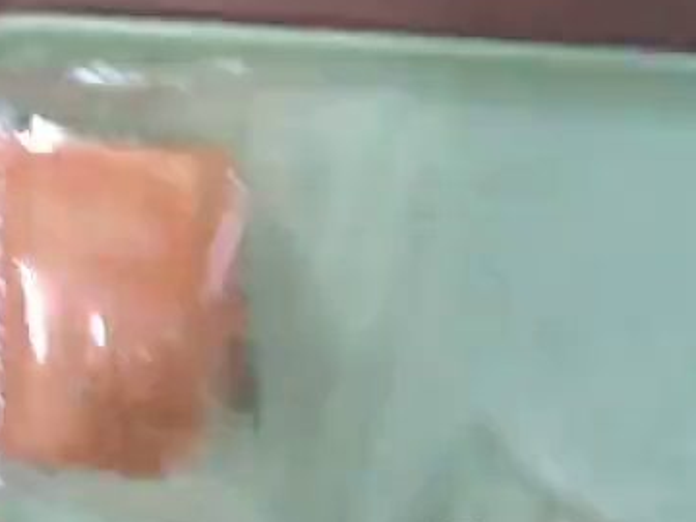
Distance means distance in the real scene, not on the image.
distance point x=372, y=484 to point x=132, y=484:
6.8 centimetres
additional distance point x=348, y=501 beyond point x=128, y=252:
5.6 centimetres
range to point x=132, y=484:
20.6 centimetres
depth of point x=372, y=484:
20.2 centimetres
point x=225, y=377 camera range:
20.1 centimetres
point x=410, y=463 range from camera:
20.1 centimetres
